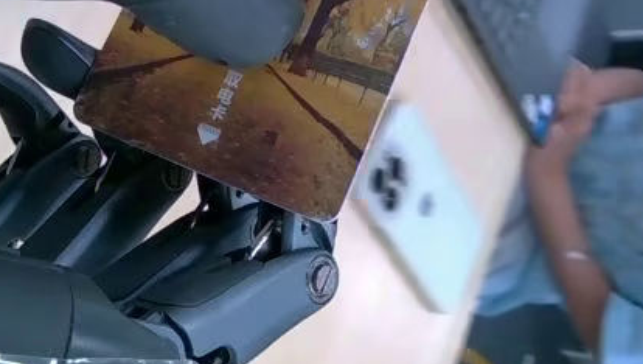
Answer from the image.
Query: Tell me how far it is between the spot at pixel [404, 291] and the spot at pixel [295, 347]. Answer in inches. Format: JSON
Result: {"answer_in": 4.4}
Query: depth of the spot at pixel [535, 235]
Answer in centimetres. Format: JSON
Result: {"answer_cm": 90.8}
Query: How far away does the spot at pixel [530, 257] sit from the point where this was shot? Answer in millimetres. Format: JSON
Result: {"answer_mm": 924}
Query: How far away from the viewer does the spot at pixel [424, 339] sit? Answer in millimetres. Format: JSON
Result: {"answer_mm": 506}
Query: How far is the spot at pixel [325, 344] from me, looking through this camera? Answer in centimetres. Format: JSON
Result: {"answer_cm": 41.8}
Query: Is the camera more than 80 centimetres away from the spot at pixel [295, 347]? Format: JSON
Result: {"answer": false}
